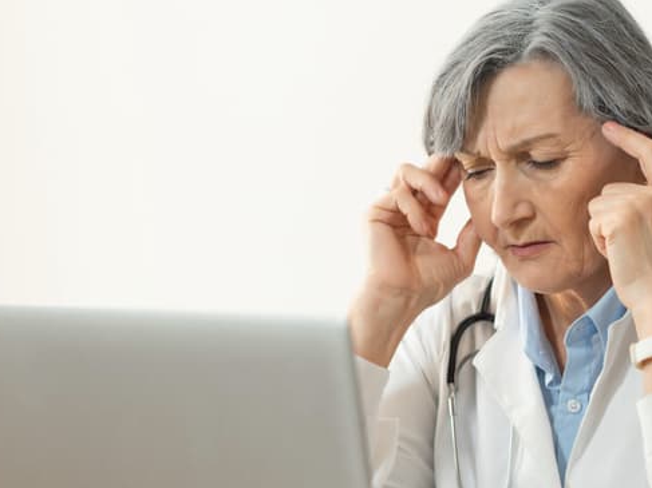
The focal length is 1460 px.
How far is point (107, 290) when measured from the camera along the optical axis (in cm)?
356

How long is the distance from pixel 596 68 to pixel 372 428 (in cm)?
46

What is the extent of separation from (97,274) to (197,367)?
2640mm

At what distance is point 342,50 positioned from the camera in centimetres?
332

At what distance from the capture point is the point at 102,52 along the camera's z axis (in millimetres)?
3576

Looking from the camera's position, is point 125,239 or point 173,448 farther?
point 125,239

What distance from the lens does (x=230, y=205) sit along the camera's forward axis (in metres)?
3.44

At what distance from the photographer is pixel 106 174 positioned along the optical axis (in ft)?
11.7

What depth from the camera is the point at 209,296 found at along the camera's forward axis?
346 centimetres

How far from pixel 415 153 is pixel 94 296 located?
892 mm

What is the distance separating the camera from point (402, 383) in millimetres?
1718

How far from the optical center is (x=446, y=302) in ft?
5.92

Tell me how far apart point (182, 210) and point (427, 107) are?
1.84m

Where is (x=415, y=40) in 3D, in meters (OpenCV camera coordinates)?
(0.20, -0.45, 3.25)

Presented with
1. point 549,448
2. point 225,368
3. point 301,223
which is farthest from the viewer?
point 301,223

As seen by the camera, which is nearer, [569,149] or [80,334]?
[80,334]

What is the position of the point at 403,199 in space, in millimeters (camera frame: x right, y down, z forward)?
(92, -52, 1744)

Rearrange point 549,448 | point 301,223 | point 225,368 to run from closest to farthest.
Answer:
point 225,368 → point 549,448 → point 301,223

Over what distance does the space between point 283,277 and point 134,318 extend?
7.77ft

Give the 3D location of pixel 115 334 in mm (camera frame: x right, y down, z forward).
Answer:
(-144, 63, 1017)

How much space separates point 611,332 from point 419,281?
0.26 meters

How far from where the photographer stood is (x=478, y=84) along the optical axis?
5.32 feet

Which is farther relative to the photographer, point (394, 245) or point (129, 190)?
point (129, 190)
